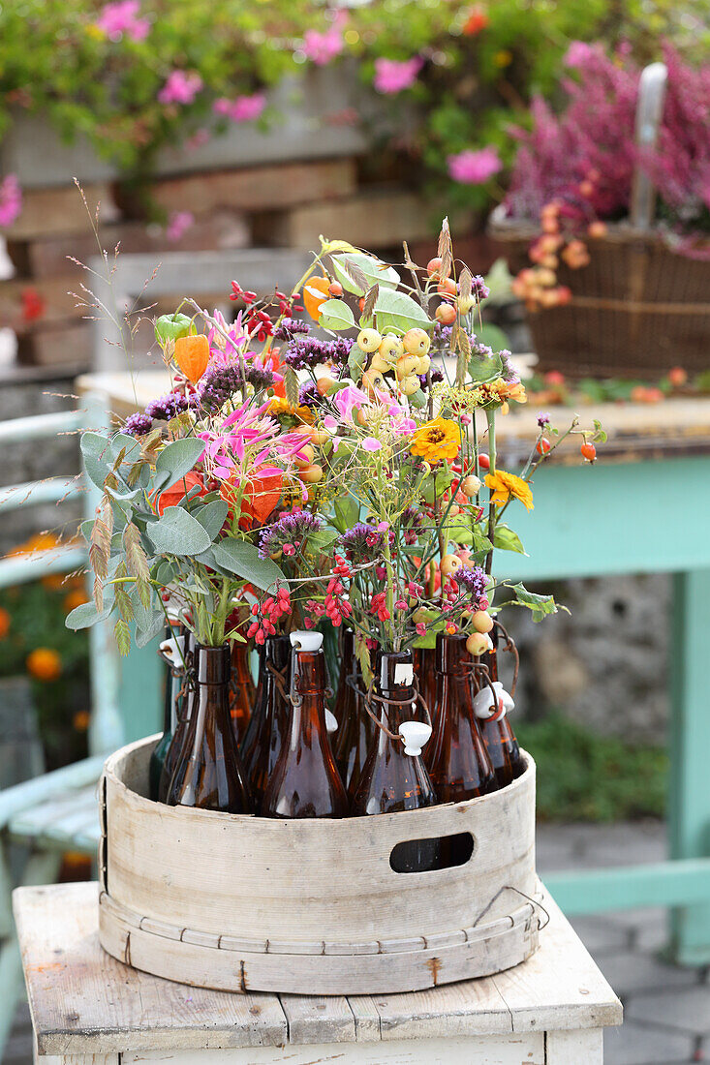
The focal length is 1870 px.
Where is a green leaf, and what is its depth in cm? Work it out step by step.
Location: (246, 562)
Endpoints: (214, 544), (283, 579)
Size in pixels = √((283 - 214)² + (579 - 544)²) = 77 px
Actual size ≈ 5.8 cm
Distance = focal length × actual size / size in pixels = 1870 × 5.8 / 77 = 140.9 cm
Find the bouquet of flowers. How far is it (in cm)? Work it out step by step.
Location: (319, 468)
Endpoints: (67, 621), (515, 379)
Size in pixels = √((515 - 67)² + (621 - 379)²) = 509 px
Actual size ≈ 39.2 cm
Distance = focal length × actual size / size in pixels = 1870 × 39.2 / 509 = 144.0 cm
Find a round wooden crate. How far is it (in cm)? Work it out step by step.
Location: (310, 894)
Endpoints: (103, 884), (534, 903)
Size in pixels = √((534 - 103)² + (903 - 884)²) = 431 px
Actual size ≈ 33.8 cm
Distance = focal length × actual size / size in pixels = 1870 × 33.8 / 431 = 146.6 cm
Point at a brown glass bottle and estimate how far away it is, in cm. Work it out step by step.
Location: (395, 766)
Endpoints: (387, 653), (406, 870)
Size in pixels = √((406 - 387)² + (870 - 653)²) = 218 px
Actual size ≈ 17.2 cm
Distance = focal length × actual size / size in pixels = 1870 × 17.2 / 218 = 147.5 cm
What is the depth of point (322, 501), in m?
1.460
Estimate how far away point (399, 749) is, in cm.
147.4
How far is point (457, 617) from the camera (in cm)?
146.6
